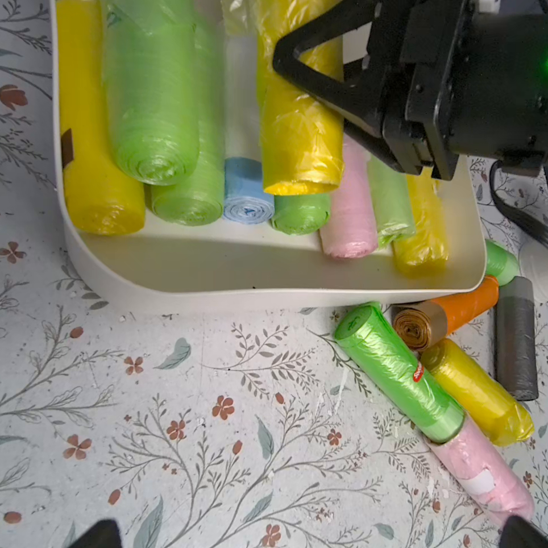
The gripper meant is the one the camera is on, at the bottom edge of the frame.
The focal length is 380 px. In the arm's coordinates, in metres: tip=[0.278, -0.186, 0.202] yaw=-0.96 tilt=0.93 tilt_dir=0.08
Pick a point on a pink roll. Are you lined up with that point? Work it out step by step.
Pink roll: at (468, 455)
Going straight down, the gripper lands at: (142, 480)
Gap right in the image ≈ 0.276 m
Gap up in the image ≈ 0.011 m
Image right, in the arm's axes = (cos(yaw), sin(yaw)) = (cos(-0.96), sin(-0.96)) = (0.574, -0.819)
Image up, in the arm's axes = (-sin(yaw), cos(yaw)) = (0.819, 0.574)
Move = gap right × image right + gap up × image up = 0.276 × (0.574, -0.819) + 0.011 × (0.819, 0.574) = (0.167, -0.220) m
New position = tip + move = (0.278, -0.186) + (0.167, -0.220) = (0.445, -0.406) m
Distance to move = √(0.167² + (-0.220)²) = 0.276 m
Lined up (within 0.02 m)? 0.276 ≥ 0.02, so no
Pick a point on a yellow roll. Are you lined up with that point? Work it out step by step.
Yellow roll: at (104, 196)
Going straight down, the gripper lands at: (142, 480)
Gap right in the image ≈ -0.047 m
Gap up in the image ≈ 0.149 m
Image right, in the arm's axes = (cos(yaw), sin(yaw)) = (cos(-0.96), sin(-0.96)) = (0.574, -0.819)
Image up, in the arm's axes = (-sin(yaw), cos(yaw)) = (0.819, 0.574)
Move = gap right × image right + gap up × image up = -0.047 × (0.574, -0.819) + 0.149 × (0.819, 0.574) = (0.095, 0.124) m
New position = tip + move = (0.278, -0.186) + (0.095, 0.124) = (0.373, -0.062) m
Distance to move = √(0.095² + 0.124²) = 0.156 m
Lined up (within 0.02 m)? 0.156 ≥ 0.02, so no
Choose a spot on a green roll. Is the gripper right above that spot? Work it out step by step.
Green roll: at (365, 336)
Going straight down, the gripper lands at: (142, 480)
Gap right in the image ≈ 0.159 m
Gap up in the image ≈ 0.101 m
Image right, in the arm's axes = (cos(yaw), sin(yaw)) = (cos(-0.96), sin(-0.96)) = (0.574, -0.819)
Image up, in the arm's axes = (-sin(yaw), cos(yaw)) = (0.819, 0.574)
Move = gap right × image right + gap up × image up = 0.159 × (0.574, -0.819) + 0.101 × (0.819, 0.574) = (0.174, -0.072) m
New position = tip + move = (0.278, -0.186) + (0.174, -0.072) = (0.452, -0.258) m
Distance to move = √(0.174² + (-0.072)²) = 0.188 m
Lined up (within 0.02 m)? 0.188 ≥ 0.02, so no
